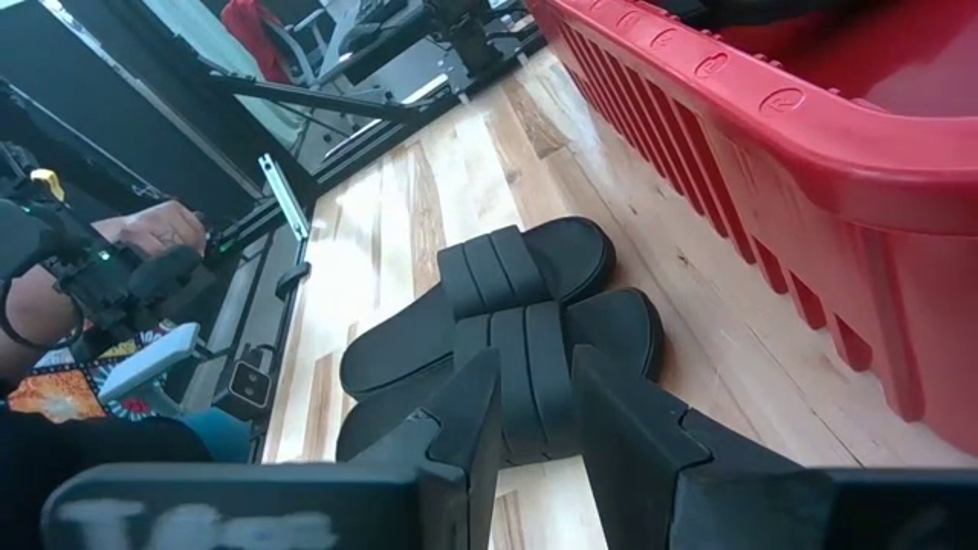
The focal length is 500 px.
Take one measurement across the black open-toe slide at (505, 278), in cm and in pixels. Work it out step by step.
Physical span: about 25.3 cm
Edges: (346, 353), (602, 233)
Apparent span = sqrt((602 - 346)^2 + (353 - 233)^2) = 283 px
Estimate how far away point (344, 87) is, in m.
1.158
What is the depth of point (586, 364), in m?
0.094
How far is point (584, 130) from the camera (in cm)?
54.9
